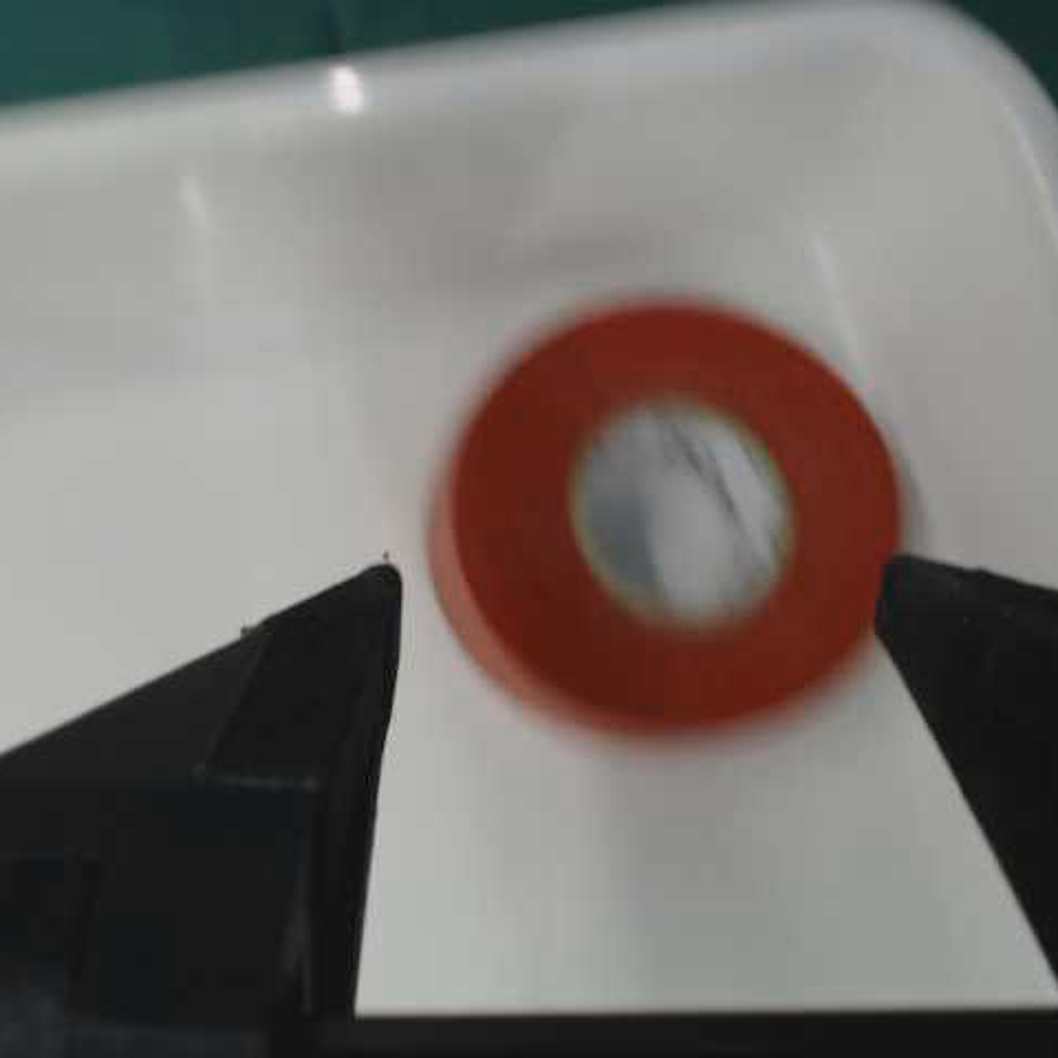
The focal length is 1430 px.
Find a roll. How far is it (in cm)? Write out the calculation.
Position in the image: (666, 541)
Edges: (597, 725), (735, 314)
Apparent span = sqrt((735 - 597)^2 + (725 - 314)^2) = 434 px
Physical span: about 6.9 cm
Distance = focal length * physical span / apparent span = 1430 * 6.9 / 434 = 22.7 cm
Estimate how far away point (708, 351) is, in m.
0.225
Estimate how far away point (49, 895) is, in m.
0.080
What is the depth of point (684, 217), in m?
0.251
